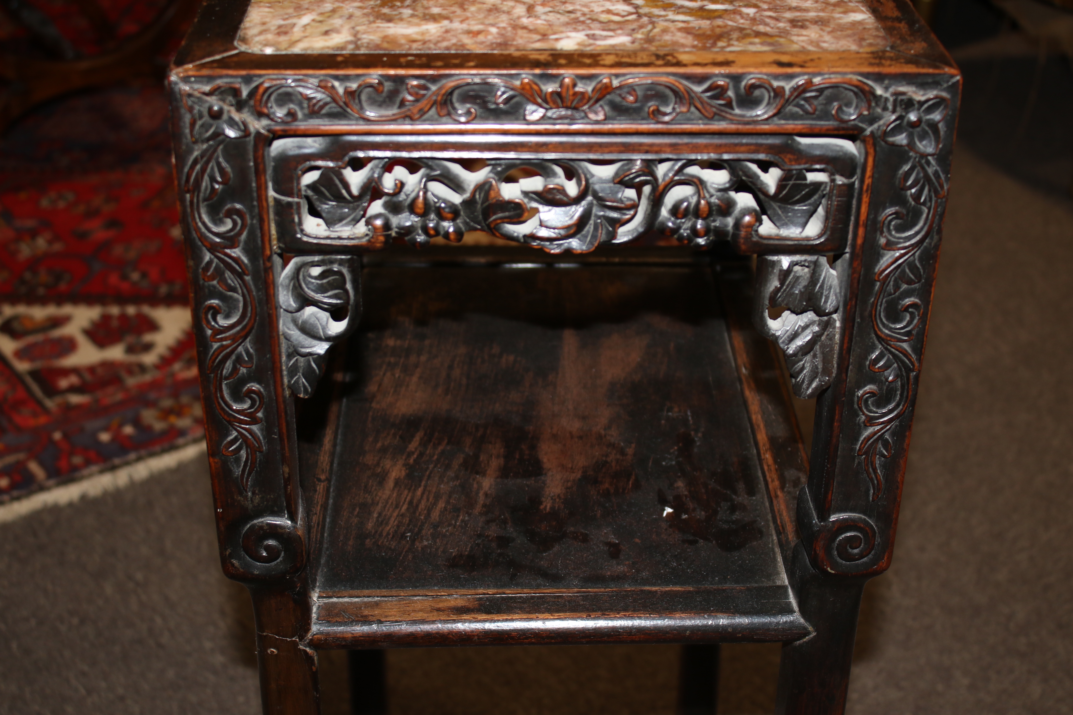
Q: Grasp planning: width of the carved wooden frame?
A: Best guess: 0.380 m.
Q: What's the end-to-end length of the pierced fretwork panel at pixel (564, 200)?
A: Roughly 0.297 m.
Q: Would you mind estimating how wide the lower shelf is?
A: Just about 0.336 m.
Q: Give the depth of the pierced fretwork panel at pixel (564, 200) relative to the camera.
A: Somewhere near 0.865 m.
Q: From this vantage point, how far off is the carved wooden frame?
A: The carved wooden frame sits about 0.841 m away.
